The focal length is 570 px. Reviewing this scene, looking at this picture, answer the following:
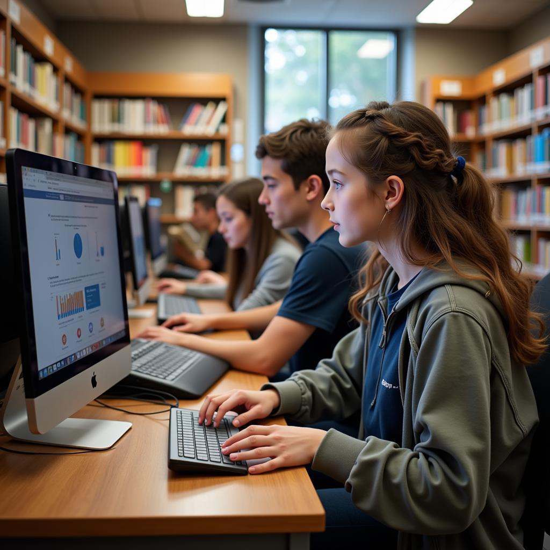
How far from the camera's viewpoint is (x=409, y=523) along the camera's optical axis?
2.49 ft

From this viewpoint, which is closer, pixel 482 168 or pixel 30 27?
pixel 30 27

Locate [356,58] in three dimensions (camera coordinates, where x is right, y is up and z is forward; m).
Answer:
(0.86, 2.28, 6.07)

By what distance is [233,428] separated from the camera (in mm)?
963

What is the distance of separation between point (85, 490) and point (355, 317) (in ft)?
2.10

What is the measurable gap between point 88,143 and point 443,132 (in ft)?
16.1

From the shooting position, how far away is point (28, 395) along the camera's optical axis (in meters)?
0.75

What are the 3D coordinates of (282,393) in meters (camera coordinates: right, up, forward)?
(0.01, -0.22, 1.07)

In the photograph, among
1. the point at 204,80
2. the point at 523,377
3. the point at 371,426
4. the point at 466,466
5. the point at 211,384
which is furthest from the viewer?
the point at 204,80

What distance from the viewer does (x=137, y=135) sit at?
17.8 ft

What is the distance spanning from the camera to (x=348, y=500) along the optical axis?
100cm

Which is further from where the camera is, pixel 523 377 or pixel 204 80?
pixel 204 80

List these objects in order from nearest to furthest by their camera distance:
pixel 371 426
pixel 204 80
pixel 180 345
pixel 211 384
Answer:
pixel 371 426, pixel 211 384, pixel 180 345, pixel 204 80

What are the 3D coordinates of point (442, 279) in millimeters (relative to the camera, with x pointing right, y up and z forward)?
(251, -6, 863)

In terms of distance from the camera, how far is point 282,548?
693 mm

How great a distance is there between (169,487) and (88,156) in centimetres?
503

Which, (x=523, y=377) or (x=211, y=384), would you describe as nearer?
(x=523, y=377)

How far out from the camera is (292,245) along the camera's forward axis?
2.23 m

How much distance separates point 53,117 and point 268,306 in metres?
3.33

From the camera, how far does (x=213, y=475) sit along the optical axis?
0.79 m

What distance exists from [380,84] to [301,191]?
4927mm

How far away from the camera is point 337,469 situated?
0.83 m

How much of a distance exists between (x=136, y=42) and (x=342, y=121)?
17.2 feet
